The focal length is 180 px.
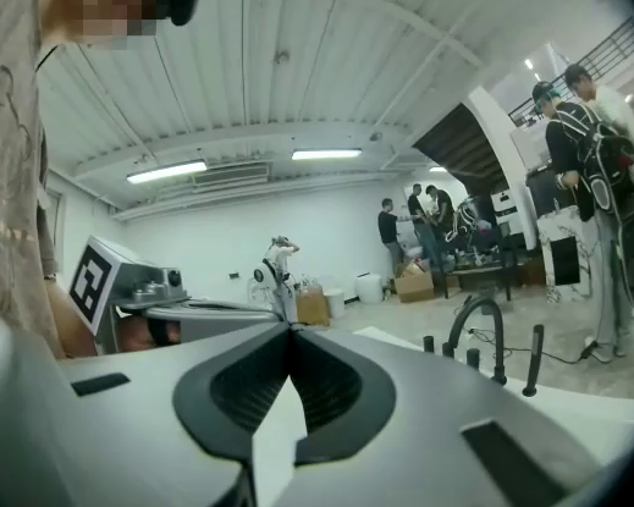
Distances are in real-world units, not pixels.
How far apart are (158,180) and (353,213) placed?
12.839ft

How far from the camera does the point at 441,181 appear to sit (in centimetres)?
495.1

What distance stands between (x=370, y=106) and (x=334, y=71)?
897mm

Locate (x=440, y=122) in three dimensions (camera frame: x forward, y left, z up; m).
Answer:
(2.549, -2.278, 2.212)

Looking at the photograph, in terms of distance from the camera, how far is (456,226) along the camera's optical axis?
2213mm

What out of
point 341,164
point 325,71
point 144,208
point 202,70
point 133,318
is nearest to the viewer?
point 133,318

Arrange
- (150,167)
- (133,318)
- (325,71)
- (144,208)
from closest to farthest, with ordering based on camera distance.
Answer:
1. (133,318)
2. (325,71)
3. (150,167)
4. (144,208)

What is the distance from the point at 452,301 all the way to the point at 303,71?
132.28 inches

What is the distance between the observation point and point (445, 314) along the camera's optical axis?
2069 mm

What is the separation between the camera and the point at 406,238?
409.4 cm

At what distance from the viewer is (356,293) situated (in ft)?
12.63

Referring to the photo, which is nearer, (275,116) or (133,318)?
(133,318)

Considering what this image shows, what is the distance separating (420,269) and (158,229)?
4754 millimetres

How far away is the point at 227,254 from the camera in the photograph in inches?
125.59

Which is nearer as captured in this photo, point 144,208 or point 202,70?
point 202,70

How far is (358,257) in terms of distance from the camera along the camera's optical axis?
3955 millimetres

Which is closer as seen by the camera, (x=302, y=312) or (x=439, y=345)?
(x=439, y=345)

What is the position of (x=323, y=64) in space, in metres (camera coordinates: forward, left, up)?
(1.327, -0.138, 1.897)

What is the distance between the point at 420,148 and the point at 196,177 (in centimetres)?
421.8

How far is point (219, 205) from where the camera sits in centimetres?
320.6

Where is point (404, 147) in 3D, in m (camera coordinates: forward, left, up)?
(3.069, -1.733, 1.960)

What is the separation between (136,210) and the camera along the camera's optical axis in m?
2.25

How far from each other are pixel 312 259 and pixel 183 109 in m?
3.15
